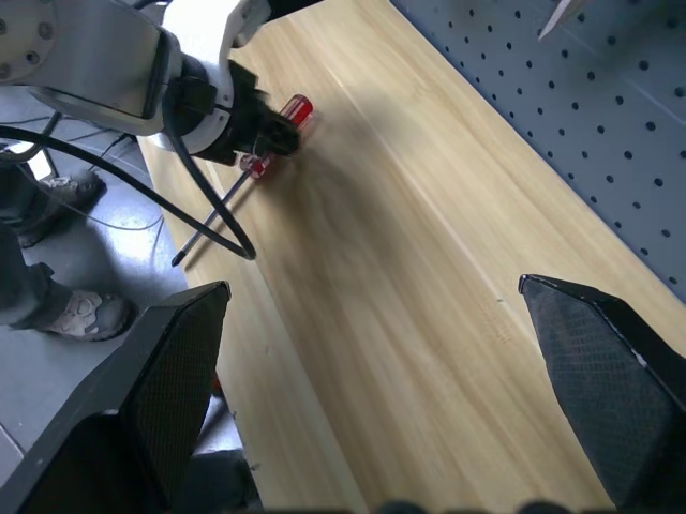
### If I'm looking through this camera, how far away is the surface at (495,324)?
About 273 mm from the camera.

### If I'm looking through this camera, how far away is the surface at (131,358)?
About 67 mm from the camera.

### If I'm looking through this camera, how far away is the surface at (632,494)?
About 65 mm from the camera.

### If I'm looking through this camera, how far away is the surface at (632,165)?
About 263 mm from the camera.

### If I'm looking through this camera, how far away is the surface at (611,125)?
About 264 mm from the camera.

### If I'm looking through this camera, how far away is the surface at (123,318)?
About 1019 mm from the camera.

